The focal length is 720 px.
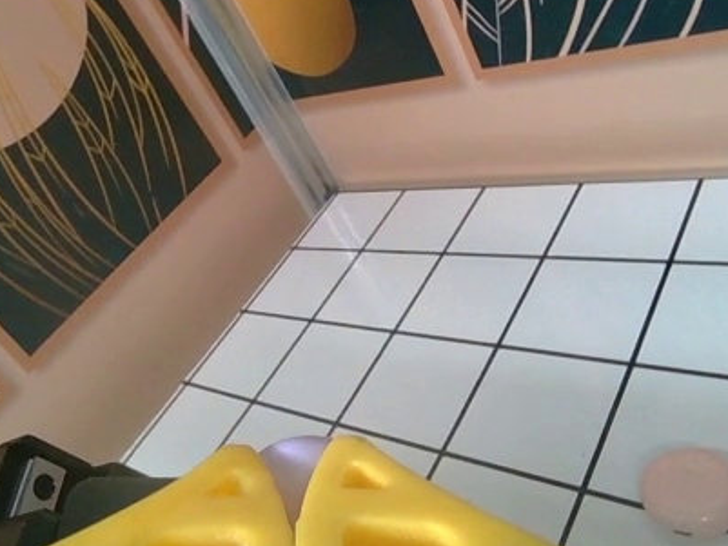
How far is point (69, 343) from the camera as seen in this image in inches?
27.17

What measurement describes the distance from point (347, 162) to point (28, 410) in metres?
0.464

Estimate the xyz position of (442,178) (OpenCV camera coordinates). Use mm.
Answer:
(86, -106, 812)

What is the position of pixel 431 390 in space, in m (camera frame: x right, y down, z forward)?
(0.050, 0.090, 0.569)

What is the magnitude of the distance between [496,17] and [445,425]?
358mm

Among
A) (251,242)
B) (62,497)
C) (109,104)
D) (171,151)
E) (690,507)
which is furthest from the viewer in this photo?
(251,242)

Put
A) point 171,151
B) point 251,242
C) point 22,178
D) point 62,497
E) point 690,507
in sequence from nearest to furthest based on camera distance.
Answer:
point 62,497
point 690,507
point 22,178
point 171,151
point 251,242

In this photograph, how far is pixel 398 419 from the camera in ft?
1.837

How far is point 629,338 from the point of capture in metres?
0.528

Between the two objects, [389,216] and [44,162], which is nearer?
[44,162]

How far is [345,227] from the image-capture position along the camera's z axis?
31.73 inches

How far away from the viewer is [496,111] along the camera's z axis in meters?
0.718

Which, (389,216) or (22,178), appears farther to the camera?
(389,216)

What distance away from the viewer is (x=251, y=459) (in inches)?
3.35

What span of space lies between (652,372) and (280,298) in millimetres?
381

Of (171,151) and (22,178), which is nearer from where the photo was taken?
(22,178)

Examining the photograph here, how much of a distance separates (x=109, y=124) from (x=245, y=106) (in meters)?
0.185

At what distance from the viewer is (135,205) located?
74.0 cm

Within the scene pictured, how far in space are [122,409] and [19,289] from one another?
0.539 feet

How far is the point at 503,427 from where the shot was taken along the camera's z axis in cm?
51.6

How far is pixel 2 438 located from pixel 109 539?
66.4cm

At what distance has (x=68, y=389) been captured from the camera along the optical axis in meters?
0.686

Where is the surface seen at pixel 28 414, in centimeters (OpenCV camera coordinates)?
(-31.9, 13.5, 65.7)
